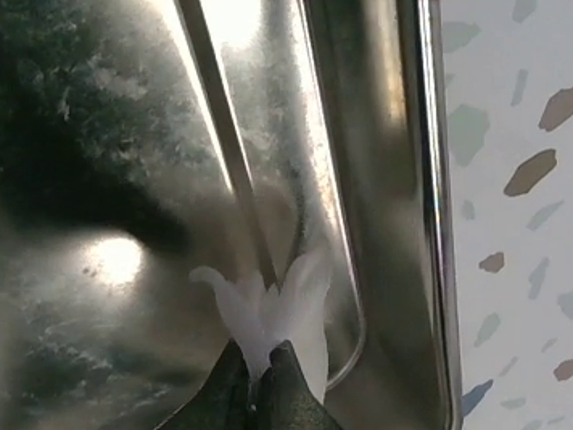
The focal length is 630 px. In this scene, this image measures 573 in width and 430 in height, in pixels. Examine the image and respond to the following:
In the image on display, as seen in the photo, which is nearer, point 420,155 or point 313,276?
point 420,155

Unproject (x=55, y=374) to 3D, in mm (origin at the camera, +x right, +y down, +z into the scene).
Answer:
(-62, 43, 168)

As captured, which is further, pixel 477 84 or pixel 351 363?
pixel 351 363

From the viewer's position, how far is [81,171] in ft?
0.472

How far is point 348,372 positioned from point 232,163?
0.298ft

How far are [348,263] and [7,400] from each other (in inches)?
4.04

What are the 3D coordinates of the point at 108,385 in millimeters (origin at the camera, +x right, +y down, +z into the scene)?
(-50, 48, 177)

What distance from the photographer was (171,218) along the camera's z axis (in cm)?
15.8

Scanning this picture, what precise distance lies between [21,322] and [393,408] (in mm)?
112

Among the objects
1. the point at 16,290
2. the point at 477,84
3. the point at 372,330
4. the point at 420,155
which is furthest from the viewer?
the point at 372,330

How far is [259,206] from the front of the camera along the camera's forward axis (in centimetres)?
16.7

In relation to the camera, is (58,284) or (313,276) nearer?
(58,284)

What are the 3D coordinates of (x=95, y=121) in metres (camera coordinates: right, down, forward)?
(-0.042, -0.020, 0.140)

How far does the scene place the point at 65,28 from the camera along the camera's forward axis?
5.07 inches

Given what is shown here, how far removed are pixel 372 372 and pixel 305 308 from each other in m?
0.052

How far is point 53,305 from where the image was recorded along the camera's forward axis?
15.8 cm

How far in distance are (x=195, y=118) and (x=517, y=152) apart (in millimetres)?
103

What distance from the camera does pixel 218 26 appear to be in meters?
0.140

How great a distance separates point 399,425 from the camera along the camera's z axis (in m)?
0.190

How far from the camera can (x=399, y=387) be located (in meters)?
0.192

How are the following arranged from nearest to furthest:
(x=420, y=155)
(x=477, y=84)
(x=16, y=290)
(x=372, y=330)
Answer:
(x=420, y=155), (x=16, y=290), (x=477, y=84), (x=372, y=330)

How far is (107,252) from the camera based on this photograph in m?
0.156
